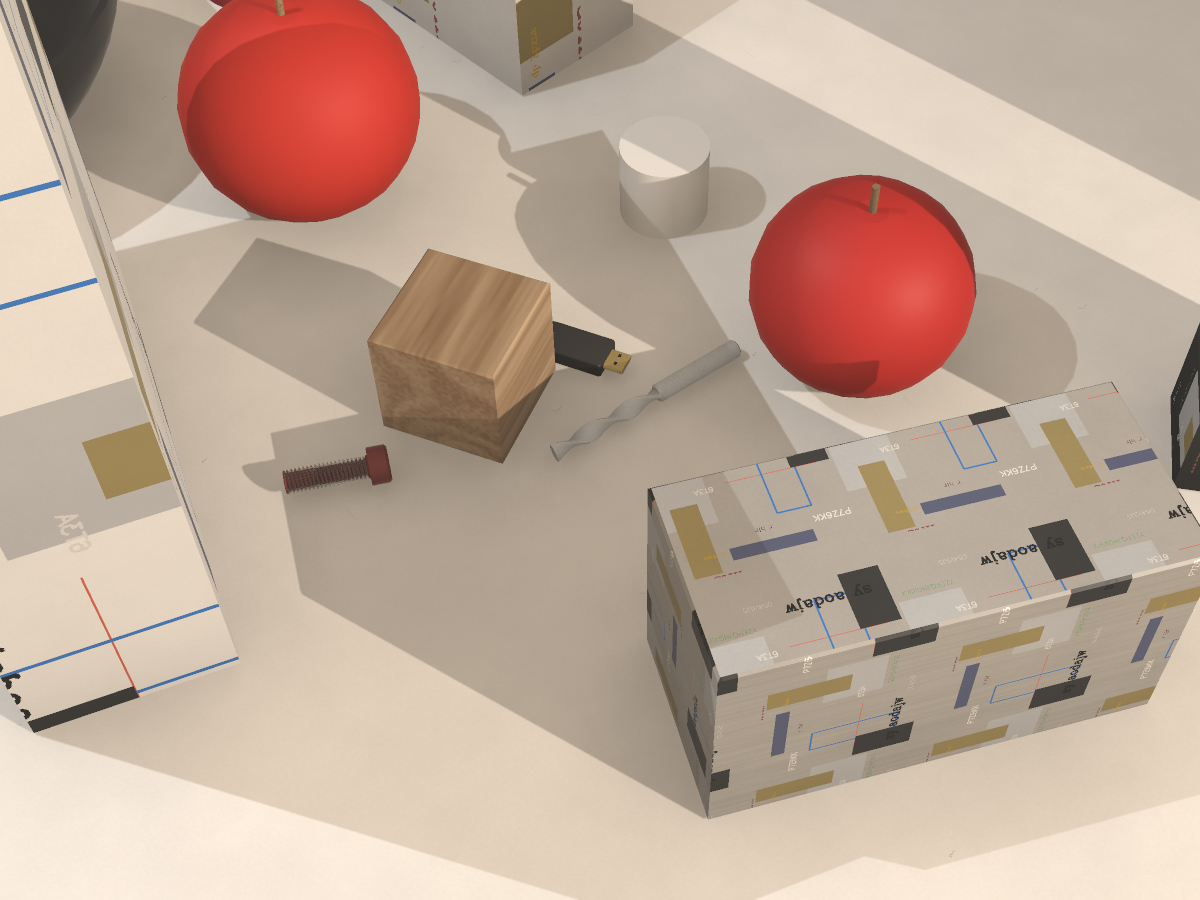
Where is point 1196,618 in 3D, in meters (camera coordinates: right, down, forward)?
(0.177, 0.050, 0.488)

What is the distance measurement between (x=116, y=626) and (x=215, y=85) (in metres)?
0.195

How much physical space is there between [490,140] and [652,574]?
0.238 metres

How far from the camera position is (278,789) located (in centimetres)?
46.0

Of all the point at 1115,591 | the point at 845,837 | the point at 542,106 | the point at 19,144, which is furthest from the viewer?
the point at 542,106

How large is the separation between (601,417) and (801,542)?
139 millimetres

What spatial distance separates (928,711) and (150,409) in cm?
21.8

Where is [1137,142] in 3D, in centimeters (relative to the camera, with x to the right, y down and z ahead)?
(20.2, -11.5, 61.7)

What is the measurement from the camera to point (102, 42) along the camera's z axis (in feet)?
1.908

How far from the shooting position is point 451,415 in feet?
1.703

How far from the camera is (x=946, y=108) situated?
631 mm

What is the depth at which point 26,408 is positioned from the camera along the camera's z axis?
377 mm

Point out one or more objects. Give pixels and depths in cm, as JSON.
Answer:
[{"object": "cylinder", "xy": [664, 177], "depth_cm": 56.7}, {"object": "plug", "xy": [587, 351], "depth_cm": 55.0}]

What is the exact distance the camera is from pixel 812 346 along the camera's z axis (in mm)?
506

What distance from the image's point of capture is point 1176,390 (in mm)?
531

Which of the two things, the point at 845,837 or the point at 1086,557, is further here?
the point at 845,837

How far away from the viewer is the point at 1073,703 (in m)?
0.456
